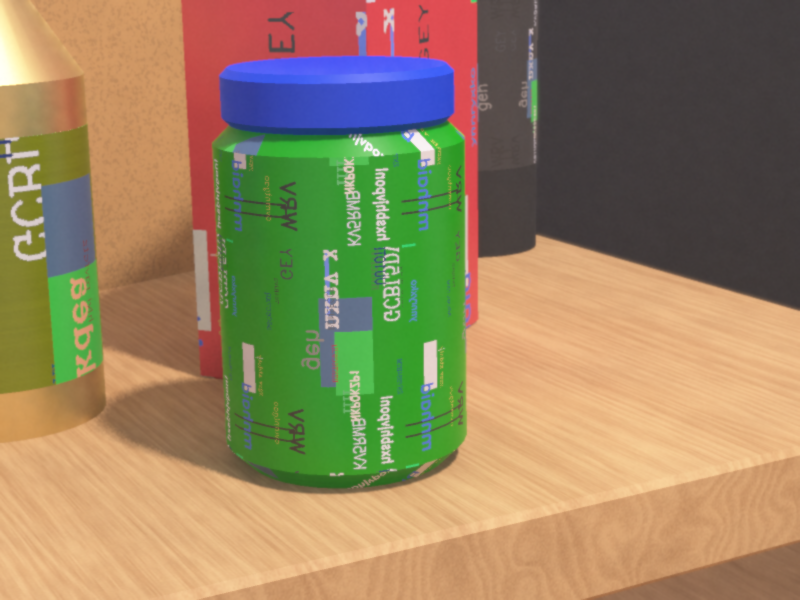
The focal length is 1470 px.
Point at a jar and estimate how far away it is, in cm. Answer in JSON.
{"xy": [341, 268], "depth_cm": 37.2}
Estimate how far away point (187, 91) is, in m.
0.472
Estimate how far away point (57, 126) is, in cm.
42.6
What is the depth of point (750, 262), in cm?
309.8
